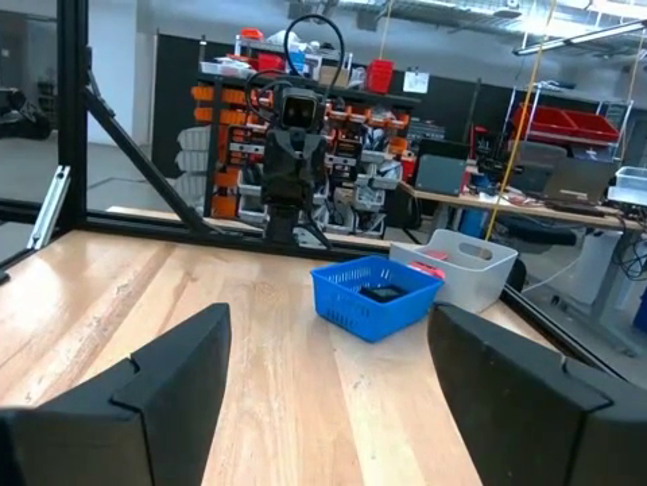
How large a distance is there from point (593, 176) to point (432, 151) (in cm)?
113.9

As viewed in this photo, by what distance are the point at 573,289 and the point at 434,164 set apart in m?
1.633

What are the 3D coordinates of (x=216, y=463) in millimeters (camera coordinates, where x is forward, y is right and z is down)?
(301, -76, 156)

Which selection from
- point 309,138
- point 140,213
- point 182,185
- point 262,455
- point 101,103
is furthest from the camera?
point 182,185

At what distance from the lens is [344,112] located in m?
2.316

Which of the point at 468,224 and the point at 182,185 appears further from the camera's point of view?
the point at 468,224

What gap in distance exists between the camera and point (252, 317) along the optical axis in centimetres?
52.2

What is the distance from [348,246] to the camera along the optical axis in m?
0.818

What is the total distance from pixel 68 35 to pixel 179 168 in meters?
2.344

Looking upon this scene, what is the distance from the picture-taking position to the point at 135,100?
486.0cm

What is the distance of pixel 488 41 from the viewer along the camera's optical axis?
4.908 meters

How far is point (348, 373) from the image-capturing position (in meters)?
0.444

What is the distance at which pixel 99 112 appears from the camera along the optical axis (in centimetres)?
65.8

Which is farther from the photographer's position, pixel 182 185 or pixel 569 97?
pixel 569 97

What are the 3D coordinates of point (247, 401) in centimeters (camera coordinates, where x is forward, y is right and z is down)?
(37.1, -6.6, 13.7)

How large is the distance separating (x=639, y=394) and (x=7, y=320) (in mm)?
512

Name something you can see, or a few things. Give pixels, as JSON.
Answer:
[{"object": "tray", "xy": [378, 300]}]

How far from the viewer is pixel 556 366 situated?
0.073 m
